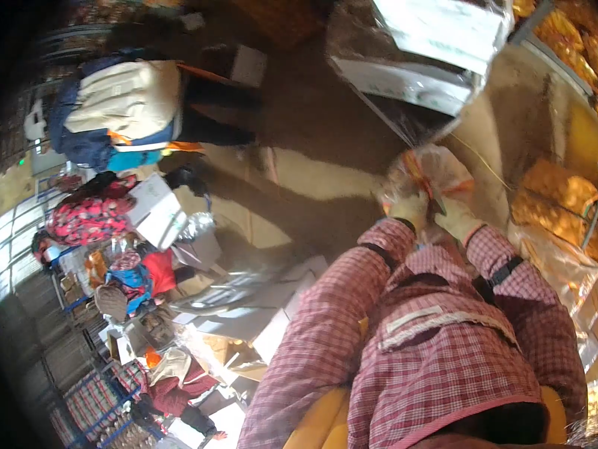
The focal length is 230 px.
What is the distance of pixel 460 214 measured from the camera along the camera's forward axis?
1.298 ft

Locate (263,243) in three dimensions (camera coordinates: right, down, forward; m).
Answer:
(-0.238, 0.129, 1.542)

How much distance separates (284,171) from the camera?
1328 mm

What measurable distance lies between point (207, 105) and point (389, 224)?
995 mm

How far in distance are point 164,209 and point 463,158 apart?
5.003 feet

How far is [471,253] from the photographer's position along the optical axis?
34.5cm

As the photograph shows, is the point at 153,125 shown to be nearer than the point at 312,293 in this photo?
No

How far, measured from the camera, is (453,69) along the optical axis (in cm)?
37.9

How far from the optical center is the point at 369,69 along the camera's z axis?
1.783 feet

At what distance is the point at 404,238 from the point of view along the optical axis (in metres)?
0.40

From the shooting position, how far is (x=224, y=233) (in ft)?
5.54

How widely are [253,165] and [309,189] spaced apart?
0.42 meters

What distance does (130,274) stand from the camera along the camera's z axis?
1.24m

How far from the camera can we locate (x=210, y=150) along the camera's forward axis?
1554 mm

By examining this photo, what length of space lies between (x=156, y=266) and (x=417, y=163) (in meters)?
1.89

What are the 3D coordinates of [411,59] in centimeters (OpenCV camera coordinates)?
(27.8, -44.3, 43.5)

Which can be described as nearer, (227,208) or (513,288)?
(513,288)

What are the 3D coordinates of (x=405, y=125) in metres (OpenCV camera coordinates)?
(0.383, -0.373, 0.728)

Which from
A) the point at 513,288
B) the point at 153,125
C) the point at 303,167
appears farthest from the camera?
the point at 303,167

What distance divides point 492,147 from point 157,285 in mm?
2347

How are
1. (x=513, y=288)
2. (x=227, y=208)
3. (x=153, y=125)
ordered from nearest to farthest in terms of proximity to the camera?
1. (x=513, y=288)
2. (x=153, y=125)
3. (x=227, y=208)

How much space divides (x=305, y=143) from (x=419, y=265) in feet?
2.93
